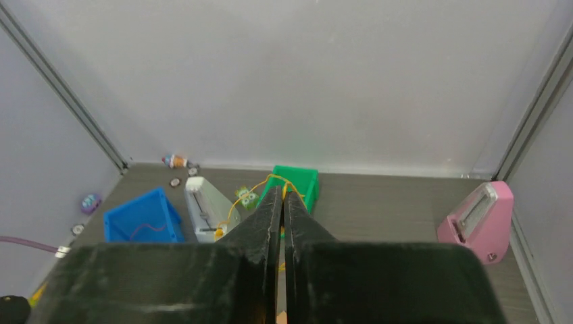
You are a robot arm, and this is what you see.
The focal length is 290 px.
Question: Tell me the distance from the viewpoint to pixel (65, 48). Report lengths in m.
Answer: roughly 0.745 m

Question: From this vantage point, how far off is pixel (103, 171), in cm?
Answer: roughly 98.9 cm

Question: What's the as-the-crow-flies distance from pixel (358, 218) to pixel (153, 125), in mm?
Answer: roughly 659 mm

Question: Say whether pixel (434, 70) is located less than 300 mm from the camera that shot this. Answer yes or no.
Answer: no

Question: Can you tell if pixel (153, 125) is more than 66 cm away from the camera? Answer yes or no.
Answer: yes

